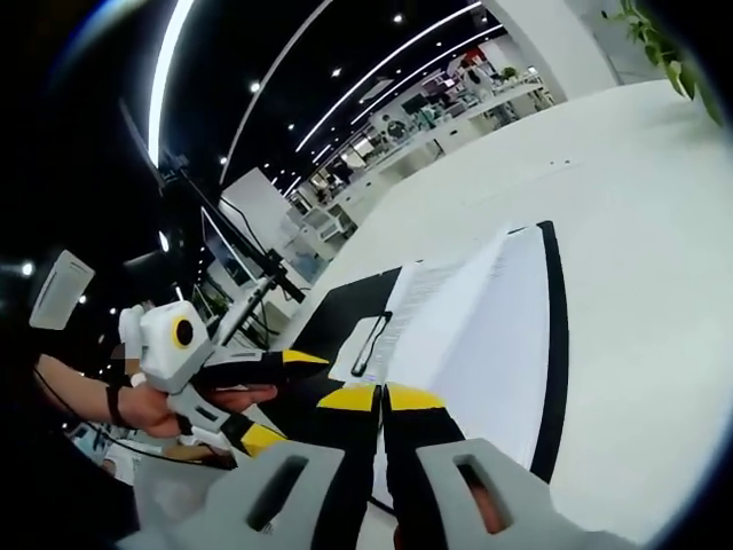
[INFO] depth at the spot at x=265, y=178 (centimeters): 439.5
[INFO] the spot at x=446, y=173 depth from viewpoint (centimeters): 68.2
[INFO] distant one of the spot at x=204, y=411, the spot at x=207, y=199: spot at x=207, y=199
